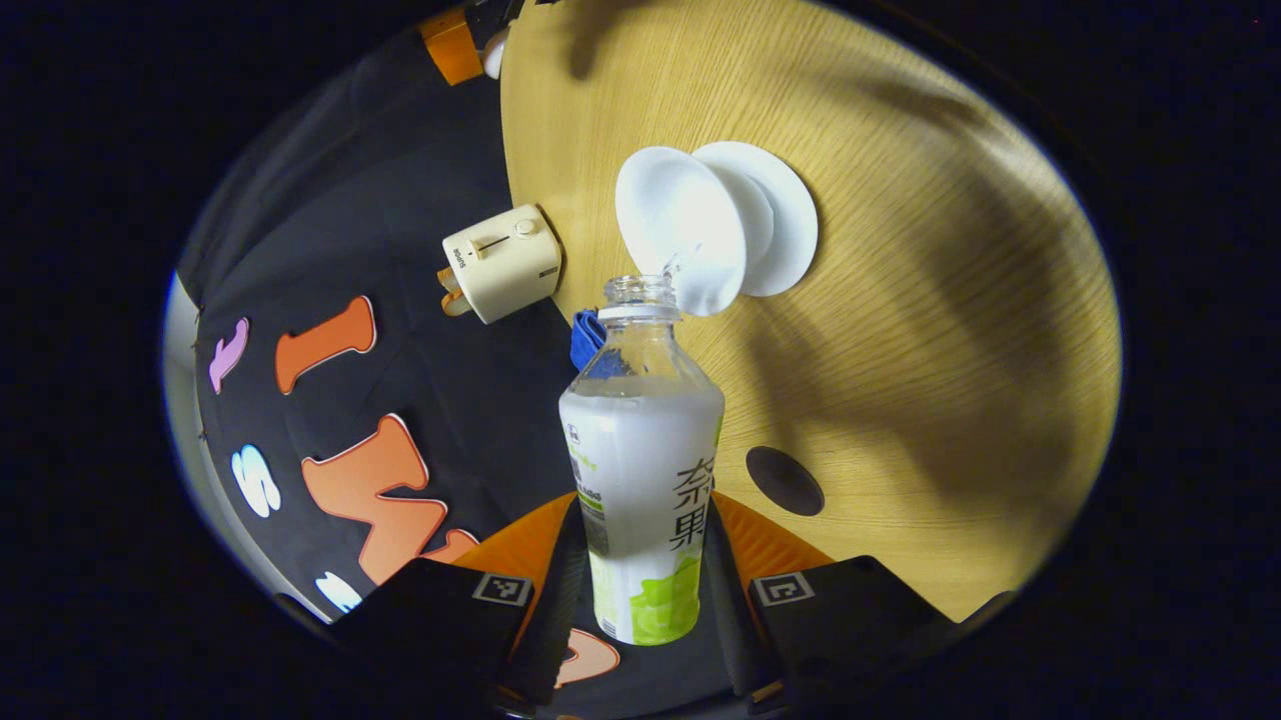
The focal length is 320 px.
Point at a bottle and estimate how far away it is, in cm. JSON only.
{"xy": [643, 403], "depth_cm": 9.3}
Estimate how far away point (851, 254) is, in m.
0.129
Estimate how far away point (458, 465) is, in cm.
51.5
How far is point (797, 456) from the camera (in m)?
0.261
